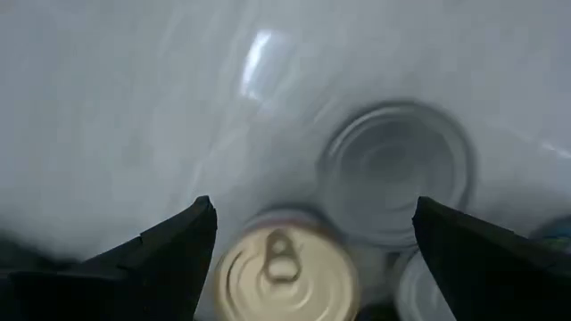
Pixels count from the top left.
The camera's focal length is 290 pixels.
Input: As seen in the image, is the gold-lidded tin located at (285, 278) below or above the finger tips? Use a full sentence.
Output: In the image, the gold-lidded tin located at (285, 278) is below the finger tips.
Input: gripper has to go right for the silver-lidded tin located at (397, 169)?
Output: yes
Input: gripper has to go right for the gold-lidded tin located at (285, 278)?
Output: no
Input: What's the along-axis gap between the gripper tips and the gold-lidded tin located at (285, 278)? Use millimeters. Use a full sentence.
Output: Looking down the gripper's axis, the fingertips are behind the gold-lidded tin located at (285, 278) by 37 millimeters.
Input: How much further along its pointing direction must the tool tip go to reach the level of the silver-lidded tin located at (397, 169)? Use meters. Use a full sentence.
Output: The remaining forward travel before the fingers are even with the silver-lidded tin located at (397, 169) is 0.053 meters.
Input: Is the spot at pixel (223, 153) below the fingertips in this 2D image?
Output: No.
